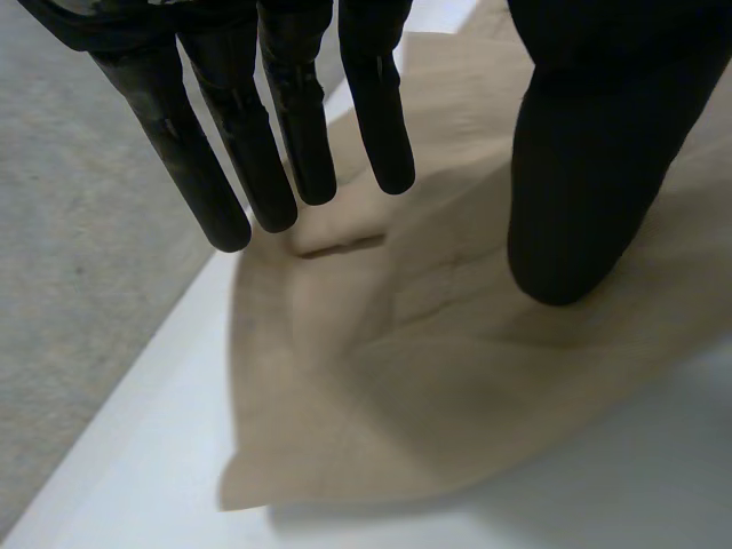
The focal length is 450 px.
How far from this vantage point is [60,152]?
44.1cm

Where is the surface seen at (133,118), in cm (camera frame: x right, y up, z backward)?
(-24.9, 17.0, -47.4)

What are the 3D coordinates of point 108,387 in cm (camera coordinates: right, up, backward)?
(-27.9, -11.8, -48.1)

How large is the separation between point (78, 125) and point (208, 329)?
0.25 m

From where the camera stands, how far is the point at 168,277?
1.660ft

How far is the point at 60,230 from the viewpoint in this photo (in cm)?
44.6

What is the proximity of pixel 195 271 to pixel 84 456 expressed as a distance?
0.700 ft

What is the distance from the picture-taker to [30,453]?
449 mm

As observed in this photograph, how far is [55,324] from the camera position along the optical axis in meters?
0.45

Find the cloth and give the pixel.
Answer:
[458,332]

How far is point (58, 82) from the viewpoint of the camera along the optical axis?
43.6cm

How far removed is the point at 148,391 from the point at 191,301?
0.11m

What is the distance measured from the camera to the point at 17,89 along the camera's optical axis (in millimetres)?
419

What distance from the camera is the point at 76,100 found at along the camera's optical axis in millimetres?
445

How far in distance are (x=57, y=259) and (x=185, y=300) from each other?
12.8cm
